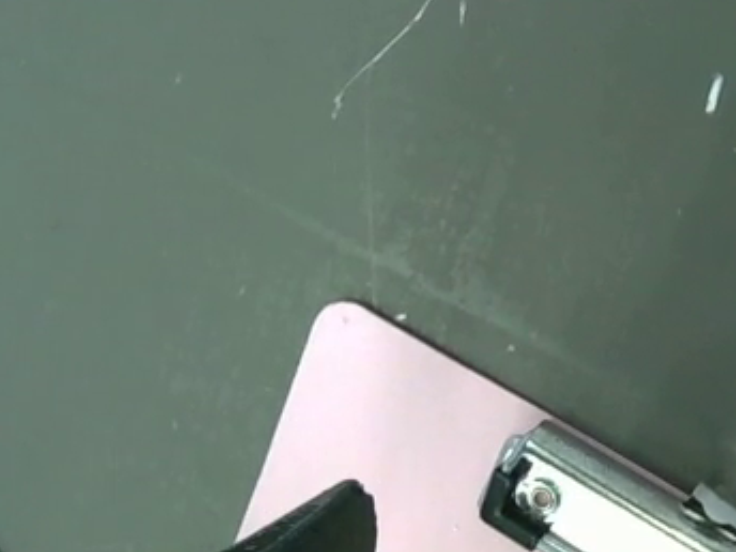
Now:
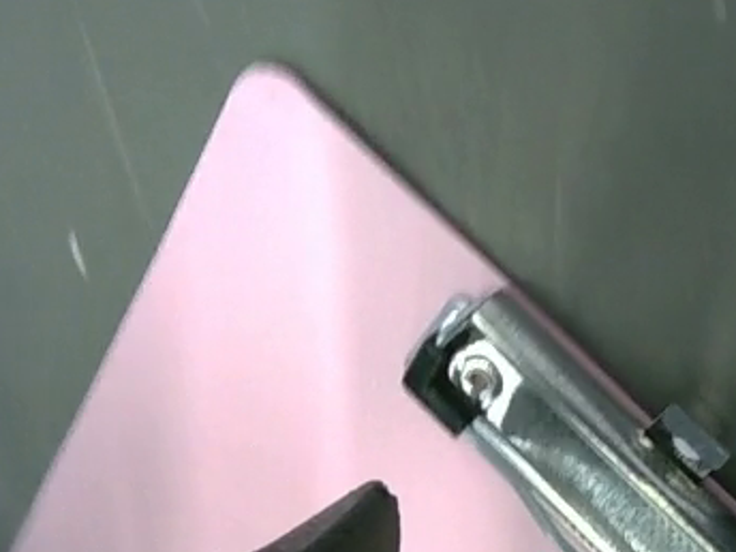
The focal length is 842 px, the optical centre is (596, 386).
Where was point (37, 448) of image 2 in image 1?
out of view
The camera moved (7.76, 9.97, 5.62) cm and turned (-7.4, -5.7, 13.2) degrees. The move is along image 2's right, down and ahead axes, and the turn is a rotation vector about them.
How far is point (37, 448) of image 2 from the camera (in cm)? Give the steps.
Match in image 1: out of view, so can't triangulate
Estimated depth ≈ 22.4 cm
